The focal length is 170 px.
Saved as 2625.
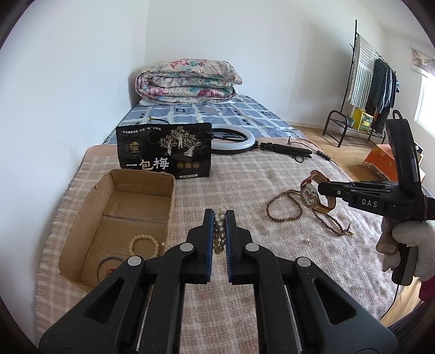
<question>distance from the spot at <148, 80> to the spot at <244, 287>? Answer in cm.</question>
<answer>114.9cm</answer>
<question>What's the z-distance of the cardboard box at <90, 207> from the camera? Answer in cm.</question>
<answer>25.2cm</answer>
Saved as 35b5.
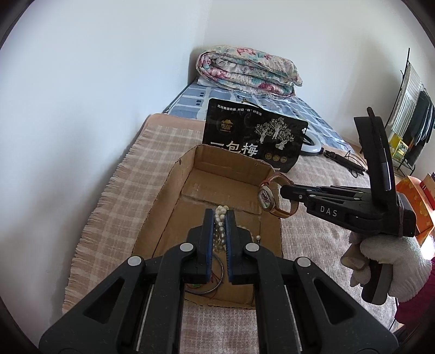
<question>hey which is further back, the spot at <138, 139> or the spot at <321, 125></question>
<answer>the spot at <321, 125></answer>
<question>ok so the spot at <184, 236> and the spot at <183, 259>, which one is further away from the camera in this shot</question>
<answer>the spot at <184, 236></answer>
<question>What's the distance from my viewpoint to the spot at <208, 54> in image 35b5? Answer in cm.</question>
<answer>84.7cm</answer>
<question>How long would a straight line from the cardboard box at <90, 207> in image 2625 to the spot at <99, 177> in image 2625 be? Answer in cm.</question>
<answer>17.3cm</answer>
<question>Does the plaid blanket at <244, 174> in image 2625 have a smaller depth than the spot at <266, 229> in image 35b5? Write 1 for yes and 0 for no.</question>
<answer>0</answer>
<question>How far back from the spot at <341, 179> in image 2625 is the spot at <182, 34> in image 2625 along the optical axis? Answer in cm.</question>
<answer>62.3cm</answer>
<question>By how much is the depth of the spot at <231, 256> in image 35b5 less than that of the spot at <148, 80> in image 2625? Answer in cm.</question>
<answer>82.8cm</answer>
